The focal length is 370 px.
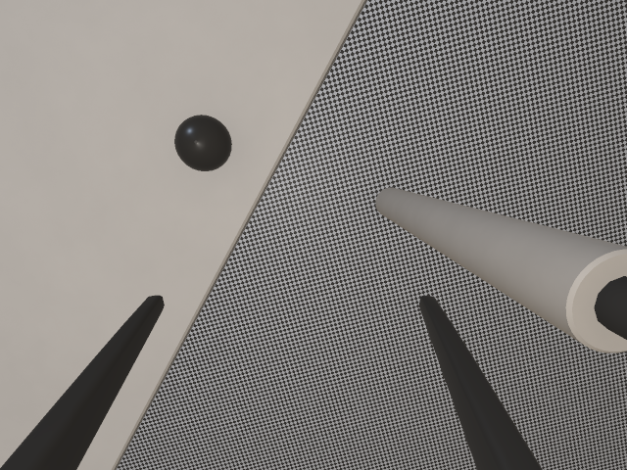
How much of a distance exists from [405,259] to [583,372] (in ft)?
2.407

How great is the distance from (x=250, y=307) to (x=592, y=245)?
981 mm

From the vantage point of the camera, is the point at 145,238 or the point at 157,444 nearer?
the point at 145,238

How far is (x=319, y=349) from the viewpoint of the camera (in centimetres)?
119.4

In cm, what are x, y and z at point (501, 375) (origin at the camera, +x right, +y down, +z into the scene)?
(62.6, 46.9, 122.6)

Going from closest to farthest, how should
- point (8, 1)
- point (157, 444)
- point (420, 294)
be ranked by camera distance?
point (8, 1)
point (420, 294)
point (157, 444)

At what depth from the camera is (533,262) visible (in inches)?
13.73

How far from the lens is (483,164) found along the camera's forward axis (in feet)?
3.591

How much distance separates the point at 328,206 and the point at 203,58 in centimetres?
84.4

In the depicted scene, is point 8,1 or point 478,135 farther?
point 478,135

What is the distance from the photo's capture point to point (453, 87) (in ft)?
3.451

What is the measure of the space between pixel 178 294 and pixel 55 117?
0.542 ft

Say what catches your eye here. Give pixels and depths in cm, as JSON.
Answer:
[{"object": "ball", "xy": [203, 143], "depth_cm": 24.8}]

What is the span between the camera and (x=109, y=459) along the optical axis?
13.22 inches

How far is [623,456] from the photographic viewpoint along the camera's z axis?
4.254 feet

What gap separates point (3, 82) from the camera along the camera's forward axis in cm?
27.4

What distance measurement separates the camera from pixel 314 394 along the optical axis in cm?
122.4

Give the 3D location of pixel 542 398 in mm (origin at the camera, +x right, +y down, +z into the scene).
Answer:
(776, 553, 1246)
